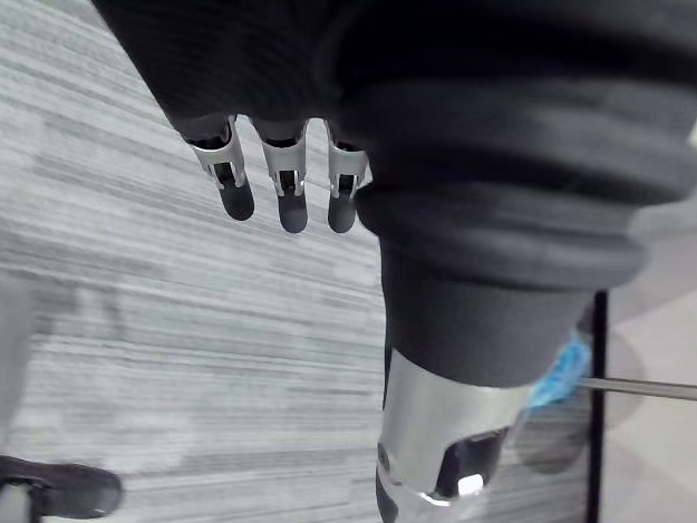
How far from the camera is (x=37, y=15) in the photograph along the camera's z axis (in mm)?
492

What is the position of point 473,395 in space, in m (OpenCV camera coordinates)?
(0.025, 0.027, 0.066)

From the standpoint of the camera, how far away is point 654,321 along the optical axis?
1.15m

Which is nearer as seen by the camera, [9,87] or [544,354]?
[544,354]

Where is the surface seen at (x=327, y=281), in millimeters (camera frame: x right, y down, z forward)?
(-43, 42, 697)

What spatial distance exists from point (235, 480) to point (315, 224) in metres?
0.49

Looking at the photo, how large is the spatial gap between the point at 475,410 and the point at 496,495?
1.15m

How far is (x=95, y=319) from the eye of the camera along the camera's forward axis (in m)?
0.49

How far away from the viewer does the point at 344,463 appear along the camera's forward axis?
26.83 inches

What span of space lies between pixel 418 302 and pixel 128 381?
58.8 cm

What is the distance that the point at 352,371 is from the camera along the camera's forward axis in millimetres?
712

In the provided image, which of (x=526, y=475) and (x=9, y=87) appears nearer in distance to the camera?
(x=9, y=87)

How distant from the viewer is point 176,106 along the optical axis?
9.1 centimetres

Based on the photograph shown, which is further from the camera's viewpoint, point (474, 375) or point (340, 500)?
point (340, 500)

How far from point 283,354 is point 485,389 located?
1.994ft

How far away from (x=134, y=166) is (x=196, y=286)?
207mm

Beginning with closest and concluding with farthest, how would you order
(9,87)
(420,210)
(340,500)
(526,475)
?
(420,210)
(9,87)
(340,500)
(526,475)

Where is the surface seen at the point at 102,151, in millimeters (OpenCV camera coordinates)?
(-369, -165, 520)

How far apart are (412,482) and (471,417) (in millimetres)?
25

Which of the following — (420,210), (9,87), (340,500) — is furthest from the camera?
(340,500)

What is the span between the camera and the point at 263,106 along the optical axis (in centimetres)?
8.3

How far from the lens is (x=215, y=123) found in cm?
11.3

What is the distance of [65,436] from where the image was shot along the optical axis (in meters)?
0.46
